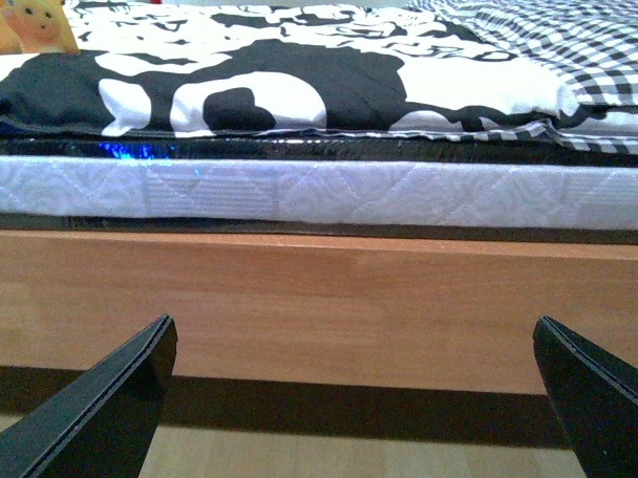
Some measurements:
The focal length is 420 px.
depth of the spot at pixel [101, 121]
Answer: About 31.8 cm.
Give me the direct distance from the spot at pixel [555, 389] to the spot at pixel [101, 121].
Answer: About 33.9 cm.
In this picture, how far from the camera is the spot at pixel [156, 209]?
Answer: About 33.7 cm.
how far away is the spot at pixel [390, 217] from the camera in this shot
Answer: About 33.6 cm.
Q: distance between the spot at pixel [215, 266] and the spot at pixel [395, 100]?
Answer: About 19.2 cm.
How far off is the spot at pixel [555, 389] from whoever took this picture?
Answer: About 9.0 cm.
